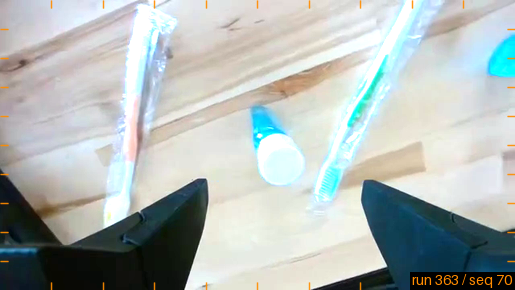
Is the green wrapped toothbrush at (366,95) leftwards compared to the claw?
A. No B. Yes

A

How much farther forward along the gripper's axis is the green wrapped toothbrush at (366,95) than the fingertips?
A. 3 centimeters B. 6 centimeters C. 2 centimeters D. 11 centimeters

D

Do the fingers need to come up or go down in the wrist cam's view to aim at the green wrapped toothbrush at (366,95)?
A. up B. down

A

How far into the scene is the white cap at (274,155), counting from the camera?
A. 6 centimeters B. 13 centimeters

B

